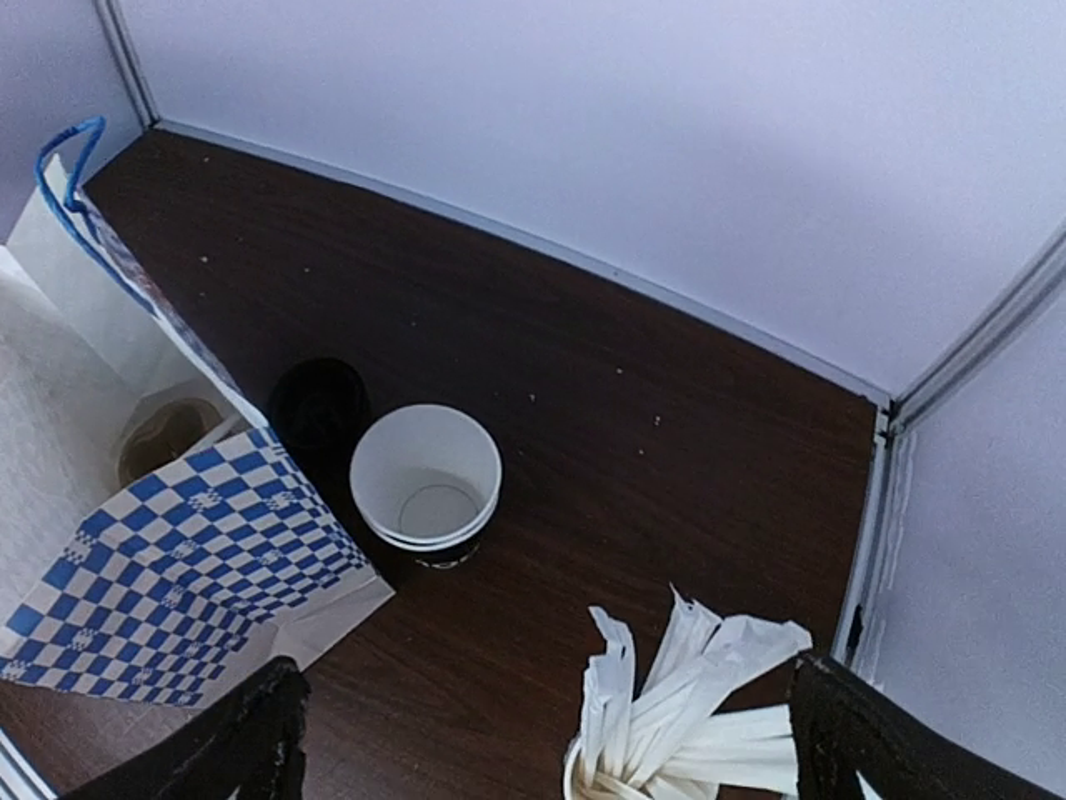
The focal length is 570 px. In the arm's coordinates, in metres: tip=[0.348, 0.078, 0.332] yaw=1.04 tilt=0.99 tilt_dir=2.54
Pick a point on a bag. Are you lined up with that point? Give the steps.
Bag: at (154, 590)
Spot straight below the gripper: (511, 714)
Error right in the picture ≈ -0.150 m
Error up in the picture ≈ 0.031 m
Picture right, in the arm's axes = (cos(yaw), sin(yaw)) = (cos(1.04), sin(1.04)) = (0.506, 0.862)
Picture up, in the arm's axes = (-sin(yaw), cos(yaw)) = (-0.862, 0.506)
Move = error right × picture right + error up × picture up = -0.150 × (0.506, 0.862) + 0.031 × (-0.862, 0.506) = (-0.103, -0.114) m
New position = tip + move = (0.348, 0.078) + (-0.103, -0.114) = (0.245, -0.036) m
Length of the move = √((-0.103)² + (-0.114)²) = 0.154 m
Lined up (within 0.02 m)? 0.154 ≥ 0.02, so no
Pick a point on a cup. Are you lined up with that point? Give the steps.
Cup: at (427, 467)
Spot straight below the gripper: (511, 714)
Error right in the picture ≈ -0.062 m
Error up in the picture ≈ 0.169 m
Picture right, in the arm's axes = (cos(yaw), sin(yaw)) = (cos(1.04), sin(1.04)) = (0.506, 0.862)
Picture up, in the arm's axes = (-sin(yaw), cos(yaw)) = (-0.862, 0.506)
Move = error right × picture right + error up × picture up = -0.062 × (0.506, 0.862) + 0.169 × (-0.862, 0.506) = (-0.177, 0.032) m
New position = tip + move = (0.348, 0.078) + (-0.177, 0.032) = (0.171, 0.110) m
Length of the move = √((-0.177)² + 0.032²) = 0.180 m
Lined up (within 0.02 m)? 0.180 ≥ 0.02, so no
